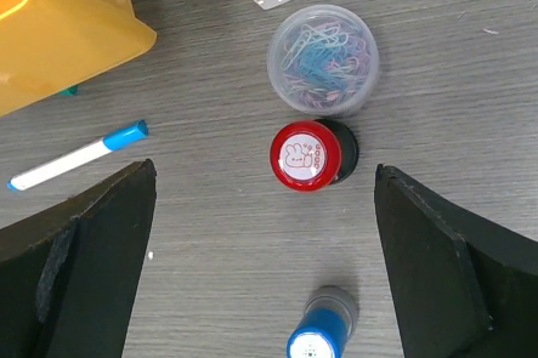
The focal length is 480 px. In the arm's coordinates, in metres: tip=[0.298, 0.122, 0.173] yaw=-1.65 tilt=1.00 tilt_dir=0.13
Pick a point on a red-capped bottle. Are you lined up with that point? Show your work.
Red-capped bottle: pixel (315, 153)
Spot straight below the gripper: (318, 172)
Gap right in the picture: about -0.002 m
Gap up in the picture: about 0.009 m
Picture right, in the arm's axes = (cos(yaw), sin(yaw)) = (cos(-1.65), sin(-1.65)) = (-0.079, -0.997)
Picture up, in the arm's axes = (-sin(yaw), cos(yaw)) = (0.997, -0.079)
Move = gap right * picture right + gap up * picture up = -0.002 * (-0.079, -0.997) + 0.009 * (0.997, -0.079) = (0.009, 0.001) m
New position = tip + move = (0.298, 0.122) + (0.009, 0.001) = (0.307, 0.123) m
Distance to move = sqrt(0.009^2 + 0.001^2) = 0.009 m
Lined up (within 0.02 m)? 0.009 < 0.02, so yes
